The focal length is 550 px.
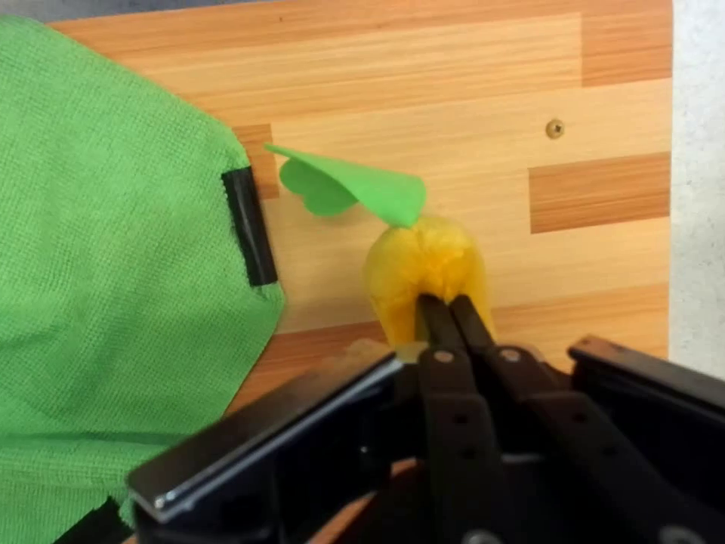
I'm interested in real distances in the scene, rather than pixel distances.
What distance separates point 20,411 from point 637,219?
28.3cm

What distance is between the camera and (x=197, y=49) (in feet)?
0.738

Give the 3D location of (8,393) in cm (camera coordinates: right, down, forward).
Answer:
(-15.1, 5.2, 23.5)

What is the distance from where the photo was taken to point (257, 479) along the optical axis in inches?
3.59

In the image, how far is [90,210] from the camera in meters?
0.223

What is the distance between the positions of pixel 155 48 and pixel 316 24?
0.215ft

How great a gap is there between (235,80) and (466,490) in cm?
19.8

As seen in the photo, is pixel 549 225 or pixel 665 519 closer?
pixel 665 519

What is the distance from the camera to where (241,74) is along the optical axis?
0.227m

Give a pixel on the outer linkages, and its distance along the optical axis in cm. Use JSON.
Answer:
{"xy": [267, 424], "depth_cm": 9.8}

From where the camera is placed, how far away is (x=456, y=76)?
0.232 metres

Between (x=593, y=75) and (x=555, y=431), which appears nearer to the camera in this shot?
(x=555, y=431)

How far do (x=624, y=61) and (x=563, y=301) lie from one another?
0.106 metres

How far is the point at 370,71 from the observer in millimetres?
229

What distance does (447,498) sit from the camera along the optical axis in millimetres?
75

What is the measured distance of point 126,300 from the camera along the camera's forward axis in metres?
0.232

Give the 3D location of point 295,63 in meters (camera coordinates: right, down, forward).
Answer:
(-0.027, -0.086, 0.228)

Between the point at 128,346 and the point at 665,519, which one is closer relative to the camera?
the point at 665,519
